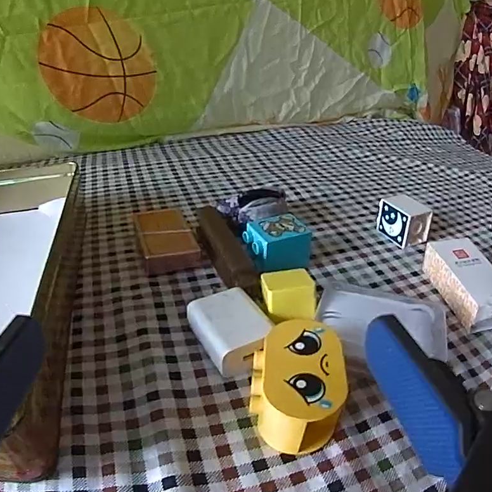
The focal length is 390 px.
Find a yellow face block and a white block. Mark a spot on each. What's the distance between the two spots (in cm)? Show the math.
Yellow face block: pixel (301, 385), depth ~ 15.0 cm
White block: pixel (231, 324), depth ~ 20.1 cm
Offset in the image plane ~ 3.0 cm
Depth offset = 20.1 - 15.0 = 5.1 cm
Straight-line distance = sqrt(offset in the image plane**2 + depth offset**2) = sqrt(3.0**2 + 5.1**2) = 5.9 cm
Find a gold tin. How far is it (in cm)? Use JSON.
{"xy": [26, 454], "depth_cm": 12.4}
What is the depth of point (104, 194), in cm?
41.4
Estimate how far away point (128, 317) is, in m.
0.235
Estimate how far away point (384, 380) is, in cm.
9.2
